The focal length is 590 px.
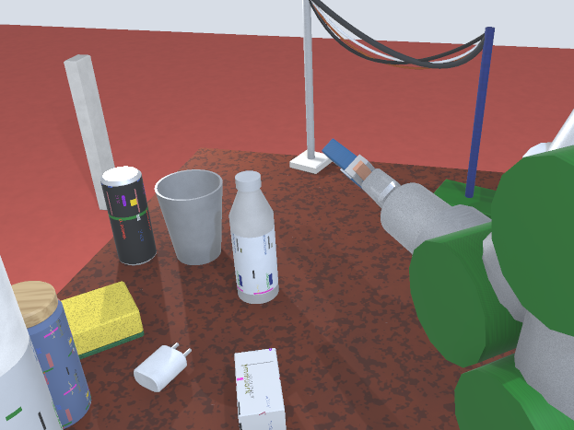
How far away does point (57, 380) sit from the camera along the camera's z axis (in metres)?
0.574

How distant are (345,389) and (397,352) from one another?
0.084 metres

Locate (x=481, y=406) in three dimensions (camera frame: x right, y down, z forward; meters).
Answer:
(0.142, 0.141, 0.423)

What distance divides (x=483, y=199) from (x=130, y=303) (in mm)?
565

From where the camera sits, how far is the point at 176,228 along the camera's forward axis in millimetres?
808

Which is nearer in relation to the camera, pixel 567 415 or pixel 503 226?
pixel 503 226

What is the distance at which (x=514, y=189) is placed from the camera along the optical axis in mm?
334

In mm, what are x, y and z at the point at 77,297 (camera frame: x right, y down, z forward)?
(-252, 100, 730)

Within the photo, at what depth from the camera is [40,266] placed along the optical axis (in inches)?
88.03

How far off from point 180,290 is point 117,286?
85 mm

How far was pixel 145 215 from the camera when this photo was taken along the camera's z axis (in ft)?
2.700

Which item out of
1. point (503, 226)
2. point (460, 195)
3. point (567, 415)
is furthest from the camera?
point (460, 195)

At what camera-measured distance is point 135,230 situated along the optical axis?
82.0cm

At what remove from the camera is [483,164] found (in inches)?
110.03

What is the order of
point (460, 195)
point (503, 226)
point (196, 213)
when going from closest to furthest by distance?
point (503, 226), point (196, 213), point (460, 195)

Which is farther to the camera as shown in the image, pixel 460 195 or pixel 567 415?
pixel 460 195

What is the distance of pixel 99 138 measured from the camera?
243.5 cm

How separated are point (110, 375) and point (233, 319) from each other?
0.509ft

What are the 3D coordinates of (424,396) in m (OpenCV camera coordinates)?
(0.145, 0.192, 0.614)

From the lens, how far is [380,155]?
2934 mm

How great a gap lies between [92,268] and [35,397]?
366 mm

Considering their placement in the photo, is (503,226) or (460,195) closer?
(503,226)

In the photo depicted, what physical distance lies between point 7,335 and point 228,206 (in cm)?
54.6
